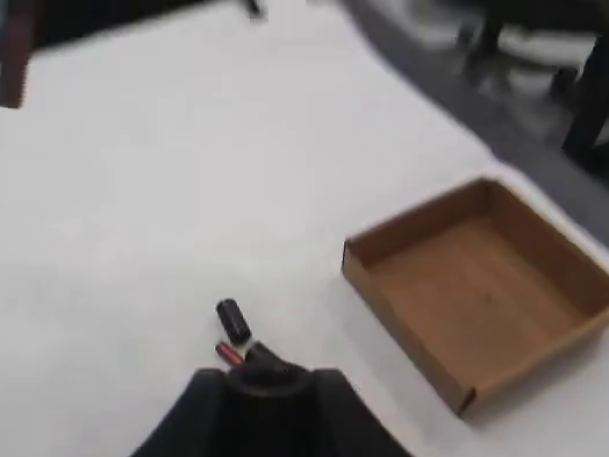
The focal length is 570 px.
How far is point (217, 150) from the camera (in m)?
0.598
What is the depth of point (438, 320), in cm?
46.4
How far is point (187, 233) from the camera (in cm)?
52.6
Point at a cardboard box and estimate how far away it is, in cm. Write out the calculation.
Position in the image: (484, 291)
Edges: (423, 205), (546, 358)
Apparent size = sqrt((546 - 423)^2 + (358 - 205)^2) = 196 px
Real size ≈ 15.6 cm
Distance from the camera = focal length * real size / apparent size = 570 * 15.6 / 196 = 45.4 cm
